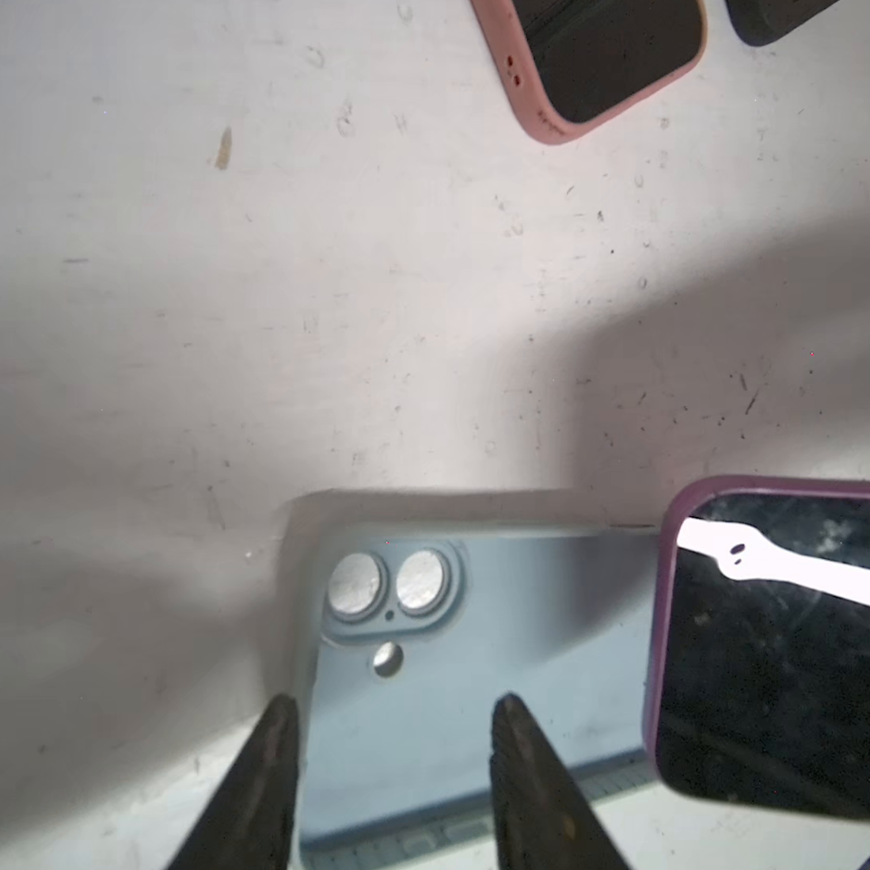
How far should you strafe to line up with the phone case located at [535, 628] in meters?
0.042 metres right.
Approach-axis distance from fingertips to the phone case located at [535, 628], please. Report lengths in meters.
0.048 metres.
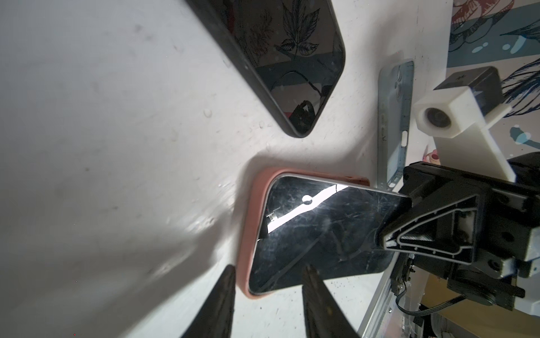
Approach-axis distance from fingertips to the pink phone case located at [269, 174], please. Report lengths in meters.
0.029 metres.
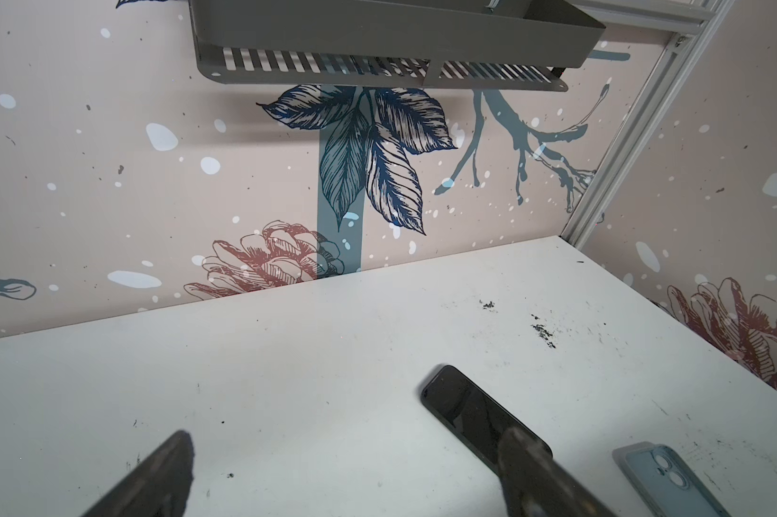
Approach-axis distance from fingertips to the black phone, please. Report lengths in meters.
0.217 metres.
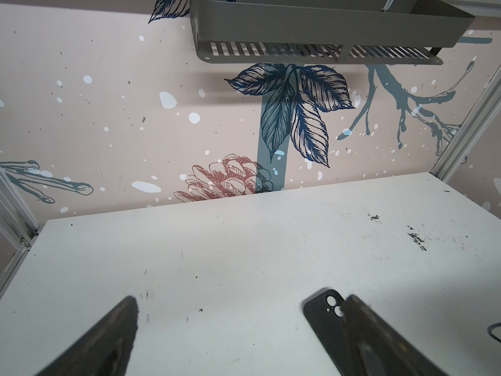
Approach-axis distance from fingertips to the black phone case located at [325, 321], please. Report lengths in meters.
0.152 metres.
